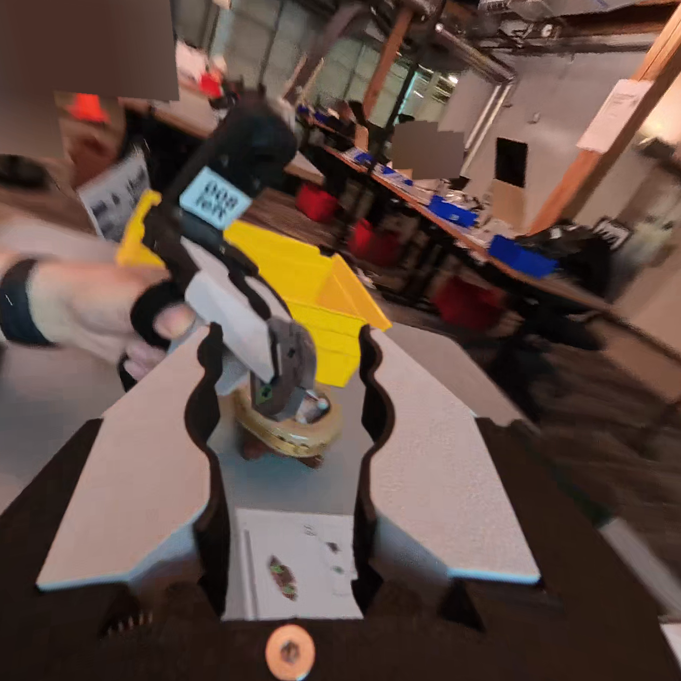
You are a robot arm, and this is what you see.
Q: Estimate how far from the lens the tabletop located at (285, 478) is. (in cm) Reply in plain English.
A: Relative to the camera, the tabletop located at (285, 478) sits at a depth of 35.1 cm.
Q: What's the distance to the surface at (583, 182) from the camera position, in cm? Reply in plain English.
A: The surface at (583, 182) sits 328.7 cm from the camera.
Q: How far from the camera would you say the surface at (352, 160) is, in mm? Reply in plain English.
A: The depth of the surface at (352, 160) is 4467 mm.
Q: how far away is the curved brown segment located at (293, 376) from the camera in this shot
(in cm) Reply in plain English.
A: From the viewpoint of this photo, the curved brown segment located at (293, 376) is 17.0 cm away.
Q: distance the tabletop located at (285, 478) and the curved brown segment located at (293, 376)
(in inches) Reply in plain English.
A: The real-world distance between the tabletop located at (285, 478) and the curved brown segment located at (293, 376) is approximately 8.3 in.
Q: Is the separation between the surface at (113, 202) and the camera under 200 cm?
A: yes
